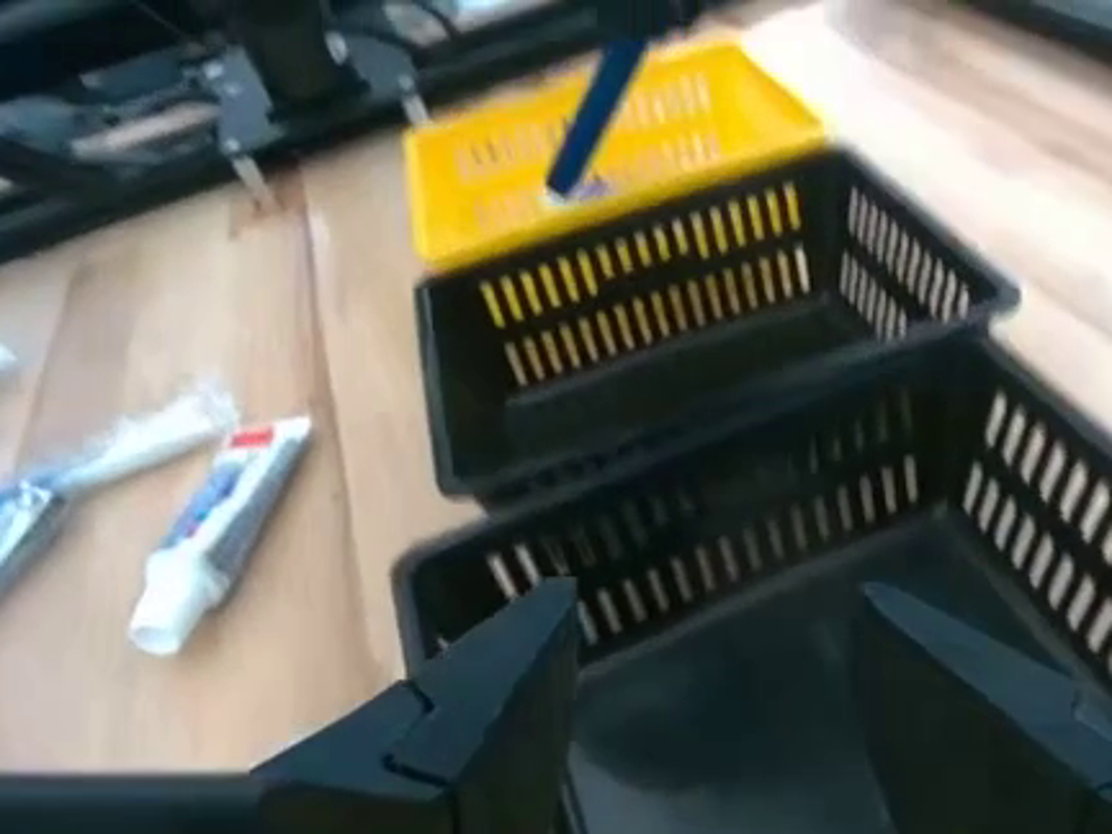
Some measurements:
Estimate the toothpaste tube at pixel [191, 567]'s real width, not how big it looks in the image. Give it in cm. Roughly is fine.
Something like 3 cm.

